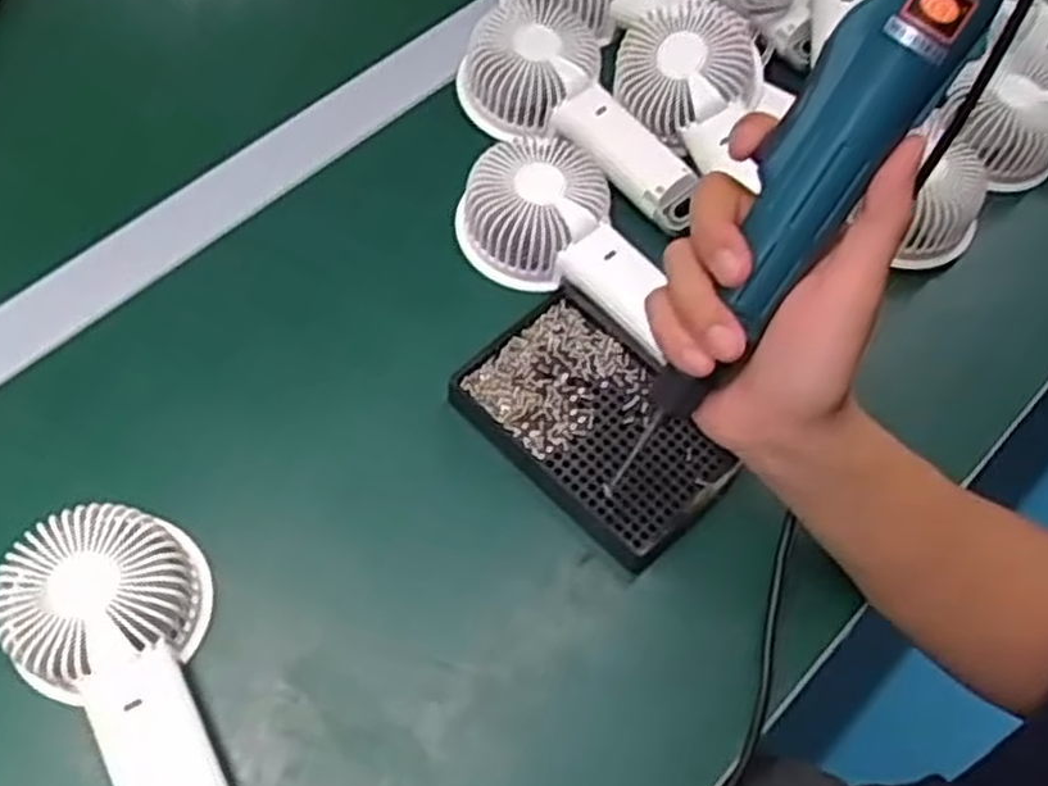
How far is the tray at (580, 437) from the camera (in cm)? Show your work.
Opposite edges: (502, 333), (699, 521)
True size ~ 14.4 cm
Size in the image = sqrt((699 - 502)**2 + (521 - 333)**2) = 272 px
Focal length ~ 940 px
Distance = focal length * true size / size in the image = 940 * 14.4 / 272 = 49.8 cm
